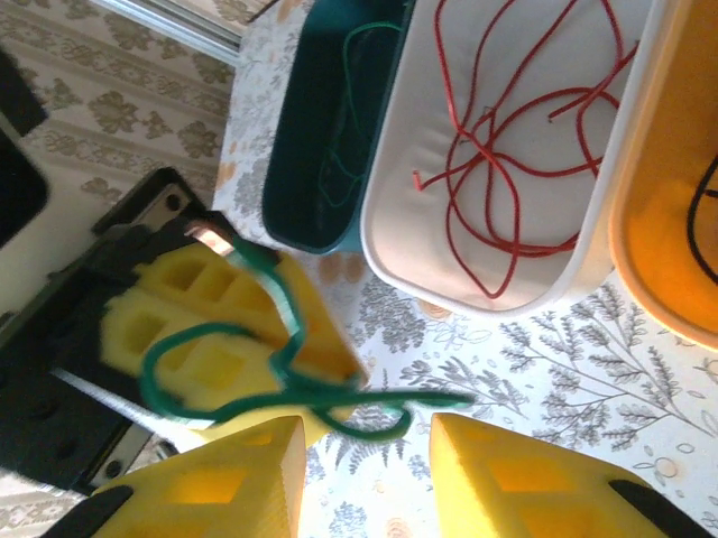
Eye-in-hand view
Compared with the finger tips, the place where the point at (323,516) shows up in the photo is lower.
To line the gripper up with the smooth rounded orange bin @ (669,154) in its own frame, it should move 0.14m to the right and 0.04m up.
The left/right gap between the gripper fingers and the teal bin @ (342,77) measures 0.02m to the left.
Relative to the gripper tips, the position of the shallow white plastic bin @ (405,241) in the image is higher.
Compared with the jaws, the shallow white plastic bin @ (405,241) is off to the right.
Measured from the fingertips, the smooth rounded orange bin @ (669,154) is 0.19m away.
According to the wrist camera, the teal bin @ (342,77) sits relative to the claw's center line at 0.06m up.
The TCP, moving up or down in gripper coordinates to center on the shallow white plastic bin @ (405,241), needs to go 0.05m down.
